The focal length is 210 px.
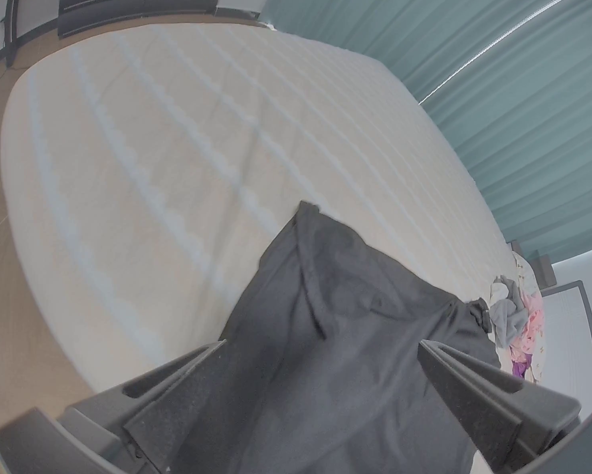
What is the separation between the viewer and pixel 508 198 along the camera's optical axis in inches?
39.66

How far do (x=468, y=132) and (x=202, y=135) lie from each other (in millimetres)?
1578

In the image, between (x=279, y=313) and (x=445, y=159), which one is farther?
(x=445, y=159)

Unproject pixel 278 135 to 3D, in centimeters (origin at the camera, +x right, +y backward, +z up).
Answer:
(-2.7, -26.7, 13.7)

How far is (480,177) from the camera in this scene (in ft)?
3.566

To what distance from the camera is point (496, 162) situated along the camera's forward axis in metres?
0.959

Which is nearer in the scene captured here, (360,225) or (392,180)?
(360,225)

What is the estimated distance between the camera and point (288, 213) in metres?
0.229

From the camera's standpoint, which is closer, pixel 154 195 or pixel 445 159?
pixel 154 195

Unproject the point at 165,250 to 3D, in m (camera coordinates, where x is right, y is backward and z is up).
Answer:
(-0.109, -0.160, -0.011)

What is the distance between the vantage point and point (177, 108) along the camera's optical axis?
8.27 inches

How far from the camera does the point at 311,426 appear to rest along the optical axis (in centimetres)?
14.4

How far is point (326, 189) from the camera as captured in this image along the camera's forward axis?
271mm

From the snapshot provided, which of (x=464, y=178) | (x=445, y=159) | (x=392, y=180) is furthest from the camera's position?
(x=464, y=178)

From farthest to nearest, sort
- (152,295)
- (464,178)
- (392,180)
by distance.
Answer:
(464,178), (392,180), (152,295)

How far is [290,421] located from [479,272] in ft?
2.083

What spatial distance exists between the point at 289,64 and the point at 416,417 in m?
0.665

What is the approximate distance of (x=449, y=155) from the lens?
2.545 ft

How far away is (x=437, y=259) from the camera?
1.140ft

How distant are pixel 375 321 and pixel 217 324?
0.168 m

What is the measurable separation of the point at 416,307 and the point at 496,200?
156.3cm

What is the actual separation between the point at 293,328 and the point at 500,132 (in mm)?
1646

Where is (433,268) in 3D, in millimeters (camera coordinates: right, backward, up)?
(251, -326, -58)
